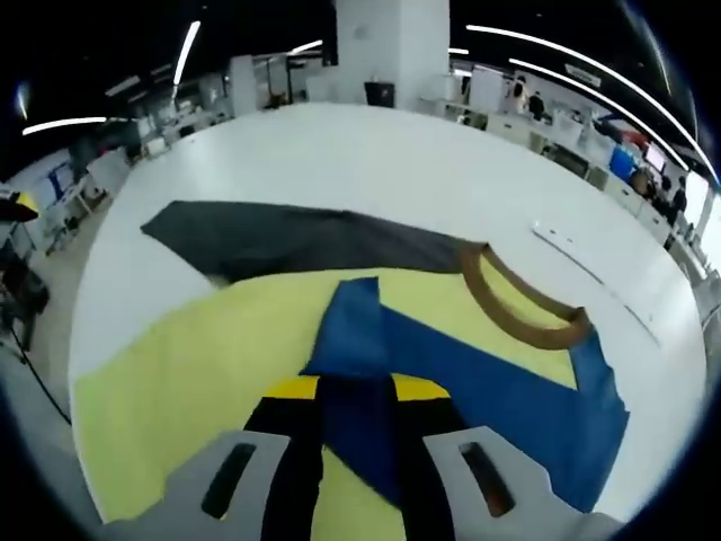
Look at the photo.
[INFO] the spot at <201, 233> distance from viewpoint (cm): 24.3
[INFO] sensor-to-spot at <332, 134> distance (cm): 53.9
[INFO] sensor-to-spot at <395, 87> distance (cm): 196.6
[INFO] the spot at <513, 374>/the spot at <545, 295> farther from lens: spot at <545, 295>
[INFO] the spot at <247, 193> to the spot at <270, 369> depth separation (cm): 17.8
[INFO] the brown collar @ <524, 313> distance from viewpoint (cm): 15.5
